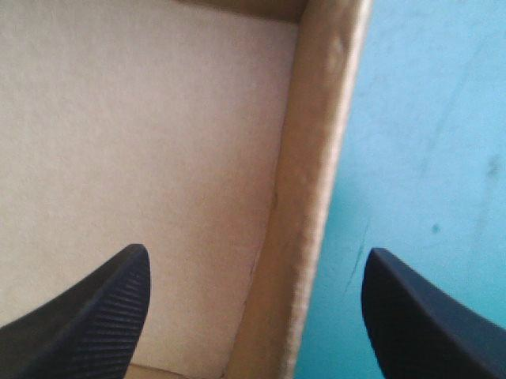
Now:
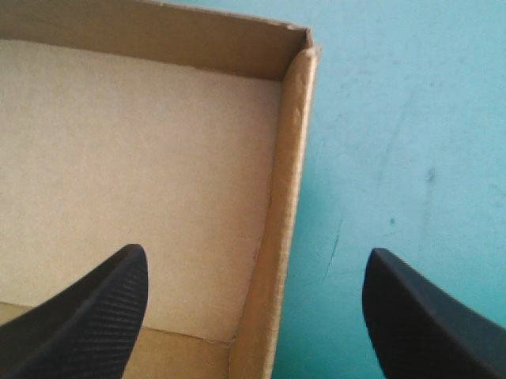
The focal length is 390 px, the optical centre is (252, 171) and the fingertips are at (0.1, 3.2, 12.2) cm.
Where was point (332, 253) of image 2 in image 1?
[353, 269]
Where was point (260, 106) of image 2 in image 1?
[266, 59]
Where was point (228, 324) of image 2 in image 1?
[216, 359]
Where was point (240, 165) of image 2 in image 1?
[236, 146]
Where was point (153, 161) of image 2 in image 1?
[118, 138]
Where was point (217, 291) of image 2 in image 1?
[202, 315]
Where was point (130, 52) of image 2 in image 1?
out of view
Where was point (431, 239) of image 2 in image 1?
[484, 254]
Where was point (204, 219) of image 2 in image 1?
[186, 220]
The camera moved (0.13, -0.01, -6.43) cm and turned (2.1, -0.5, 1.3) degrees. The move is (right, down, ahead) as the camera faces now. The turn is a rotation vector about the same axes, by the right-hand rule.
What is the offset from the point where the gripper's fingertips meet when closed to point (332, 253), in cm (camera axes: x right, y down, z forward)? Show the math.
Match in image 1: (353, 269)
Lens distortion: small
With the camera's turn undone = (353, 269) rotated by (-2.1, 0.5, -1.3) degrees = (360, 282)
Shift in y = 282 - 253 = 29 px
Pixels from centre = 282 - 171 = 111 px
Depth = (focal length × move down - pixels from centre × move ahead) / shift = (390 × (-0.01) - 111 × (-6.43)) / 29 = (-3.9 - (-713.73)) / 29 = 709.83 / 29 = 24.5 cm
Right of the camera = (x - centre x) × depth / focal length = (332 - 252) × 24.5 / 390 = 5.0 cm
Down from the camera = (y - centre y) × depth / focal length = (253 - 171) × 24.5 / 390 = 5.2 cm
From the fingertips = (right, down, depth) - fingertips = (5.0, 5.2, 24.5) - (0.1, 3.2, 12.2) = (4.9, 2.0, 12.3) cm
Between the fingers? no
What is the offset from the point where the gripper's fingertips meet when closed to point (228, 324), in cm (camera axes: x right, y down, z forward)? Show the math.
Match in image 1: (216, 359)
Lens distortion: small
With the camera's turn undone = (216, 359) rotated by (-2.1, 0.5, -1.3) degrees = (223, 378)
Shift in y = 378 - 324 = 54 px
Pixels from centre = 378 - 171 = 207 px
Depth = (focal length × move down - pixels from centre × move ahead) / shift = (390 × (-0.01) - 207 × (-6.43)) / 54 = (-3.9 - (-1331.01)) / 54 = 1327.11 / 54 = 24.6 cm
Right of the camera = (x - centre x) × depth / focal length = (228 - 252) × 24.6 / 390 = -1.5 cm
Down from the camera = (y - centre y) × depth / focal length = (324 - 171) × 24.6 / 390 = 9.7 cm
From the fingertips = (right, down, depth) - fingertips = (-1.5, 9.7, 24.6) - (0.1, 3.2, 12.2) = (-1.6, 6.5, 12.4) cm
Between the fingers? no
